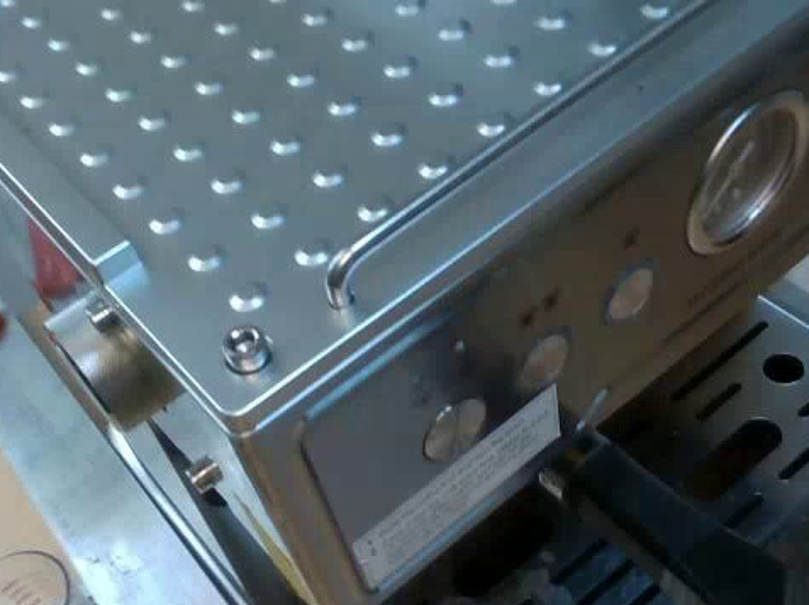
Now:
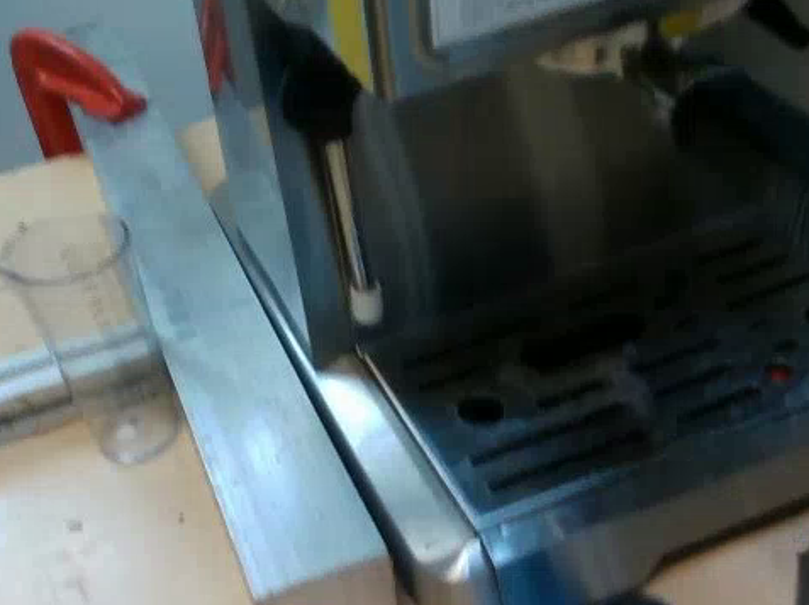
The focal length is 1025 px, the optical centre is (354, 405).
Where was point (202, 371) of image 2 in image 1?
out of view
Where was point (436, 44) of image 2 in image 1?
[372, 585]
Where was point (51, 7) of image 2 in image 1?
out of view
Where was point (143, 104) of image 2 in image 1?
[0, 320]
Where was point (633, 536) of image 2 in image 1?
out of view
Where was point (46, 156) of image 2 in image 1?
out of view
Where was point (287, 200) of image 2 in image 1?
[217, 537]
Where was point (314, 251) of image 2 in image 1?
[250, 560]
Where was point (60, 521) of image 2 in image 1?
out of view
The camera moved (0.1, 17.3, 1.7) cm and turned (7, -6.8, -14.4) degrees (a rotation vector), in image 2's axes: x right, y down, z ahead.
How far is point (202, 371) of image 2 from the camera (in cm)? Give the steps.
Same point in image 1: out of view, so can't triangulate
Estimated depth ≈ 45.5 cm
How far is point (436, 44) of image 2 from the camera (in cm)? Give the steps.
Same point in image 1: (372, 585)
Lens distortion: small
Corrected for the turn = (372, 585) rotated by (-7, 6.8, 14.4) degrees = (432, 732)
Parallax in y = 732 − 44 = 688 px
Pixels from centre = 732 − 405 = 327 px
Depth = (focal length × move down − pixels from centre × move ahead) ÷ parallax = (1025 × 17.3 − 327 × 1.7) ÷ 688 = (17732.5 − 555.9) ÷ 688 = 17176.6 ÷ 688 = 25.0 cm
